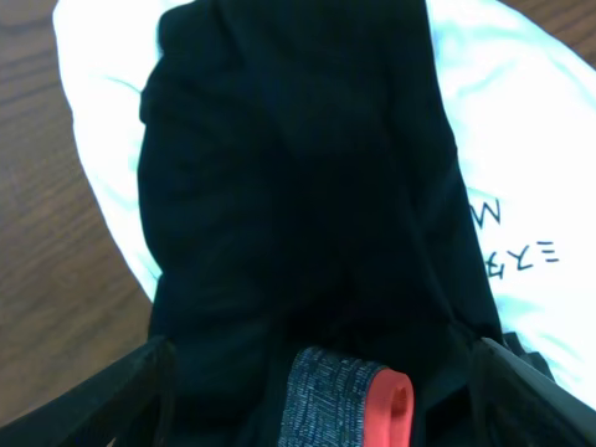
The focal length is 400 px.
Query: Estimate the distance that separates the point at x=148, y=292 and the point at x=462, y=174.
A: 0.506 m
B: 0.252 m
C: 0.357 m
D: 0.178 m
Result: D
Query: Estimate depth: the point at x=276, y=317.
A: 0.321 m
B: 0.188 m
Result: B
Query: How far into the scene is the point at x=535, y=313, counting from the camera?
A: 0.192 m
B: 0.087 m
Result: A
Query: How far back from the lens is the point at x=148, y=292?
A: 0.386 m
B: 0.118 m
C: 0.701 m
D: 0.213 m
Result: D
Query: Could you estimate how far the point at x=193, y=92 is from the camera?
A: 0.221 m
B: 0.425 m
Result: A
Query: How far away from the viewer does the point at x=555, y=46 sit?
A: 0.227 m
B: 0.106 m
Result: A
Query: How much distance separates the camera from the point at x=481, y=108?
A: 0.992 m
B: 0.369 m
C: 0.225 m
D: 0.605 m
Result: C
